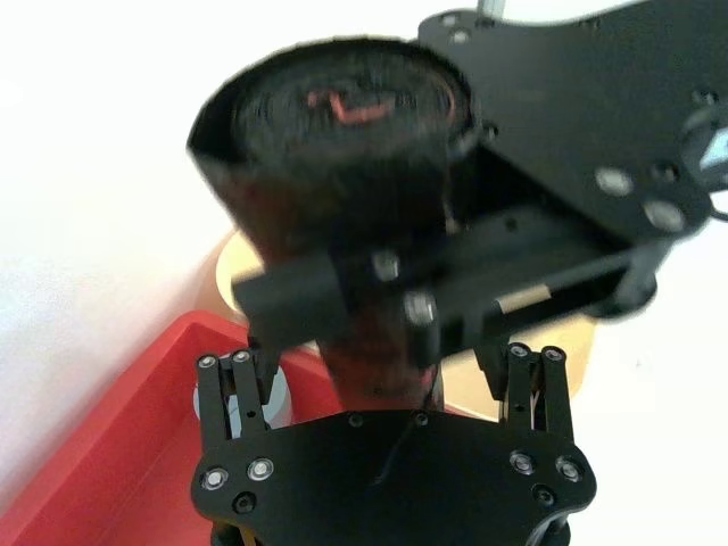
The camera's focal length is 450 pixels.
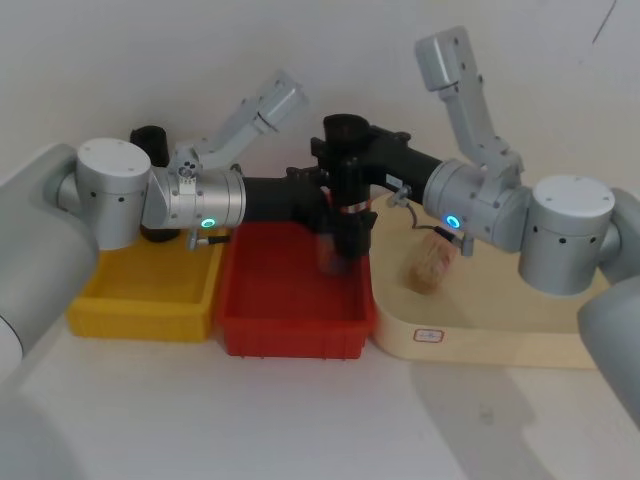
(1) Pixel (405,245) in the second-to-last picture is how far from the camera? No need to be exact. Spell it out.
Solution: seven centimetres
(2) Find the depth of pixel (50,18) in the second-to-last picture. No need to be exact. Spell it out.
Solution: eighteen centimetres
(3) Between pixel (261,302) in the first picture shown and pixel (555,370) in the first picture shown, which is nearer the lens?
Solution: pixel (261,302) in the first picture shown
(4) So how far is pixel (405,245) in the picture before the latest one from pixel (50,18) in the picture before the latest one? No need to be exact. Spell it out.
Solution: twenty centimetres
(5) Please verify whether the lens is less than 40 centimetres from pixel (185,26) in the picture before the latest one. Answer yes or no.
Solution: yes
